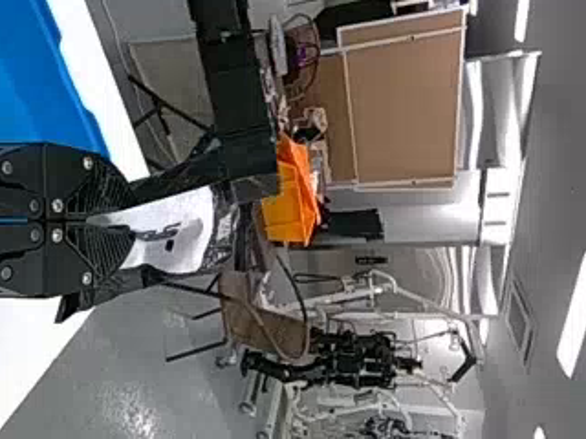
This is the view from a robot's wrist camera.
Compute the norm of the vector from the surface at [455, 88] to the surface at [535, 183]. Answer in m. approx. 1.62 m
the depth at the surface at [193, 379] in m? approx. 2.46 m
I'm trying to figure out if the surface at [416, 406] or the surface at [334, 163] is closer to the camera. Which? the surface at [334, 163]
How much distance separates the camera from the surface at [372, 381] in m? approx. 3.11 m
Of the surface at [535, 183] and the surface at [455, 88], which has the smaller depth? the surface at [455, 88]
